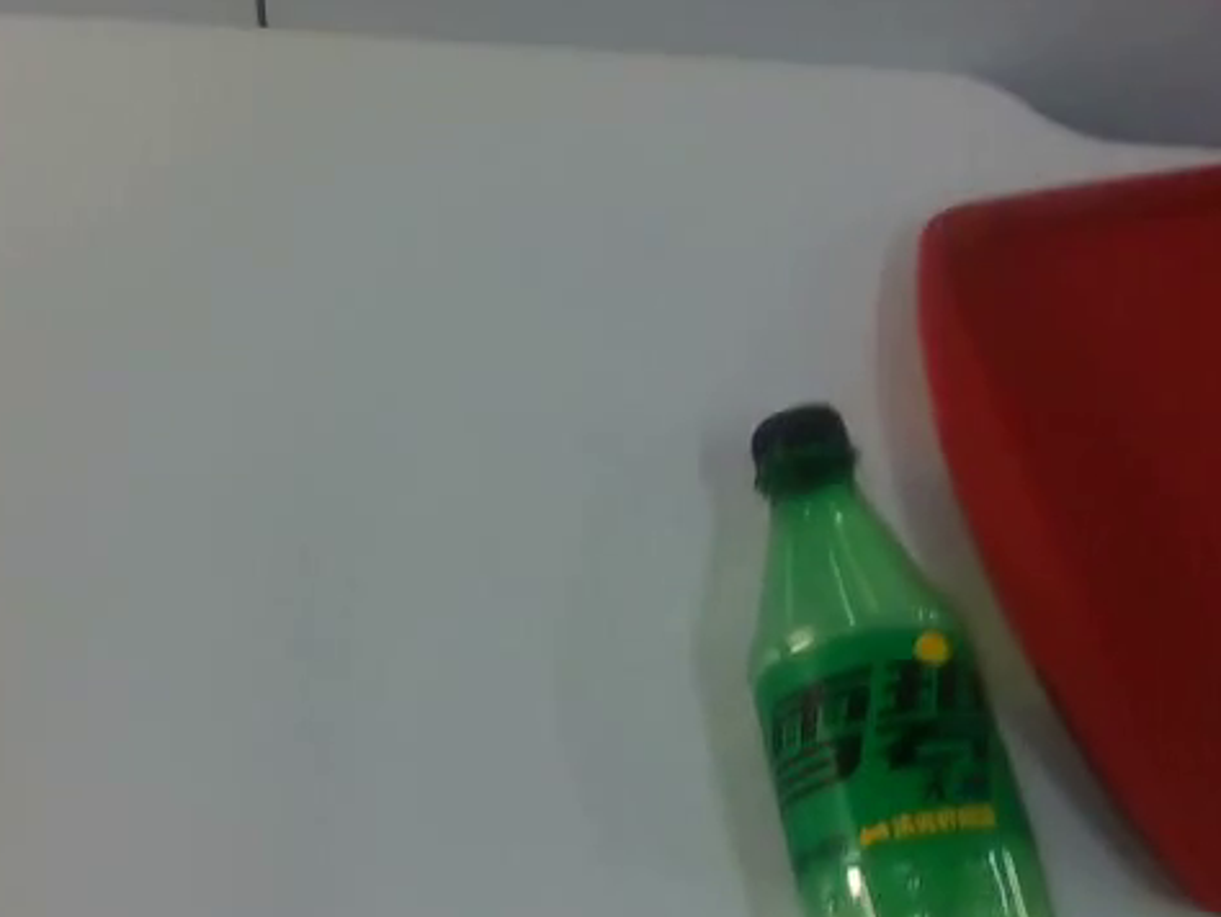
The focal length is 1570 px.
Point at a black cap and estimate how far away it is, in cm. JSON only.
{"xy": [797, 449], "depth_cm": 48.1}
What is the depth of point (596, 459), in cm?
52.2
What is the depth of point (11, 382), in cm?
52.8
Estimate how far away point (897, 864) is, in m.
0.41
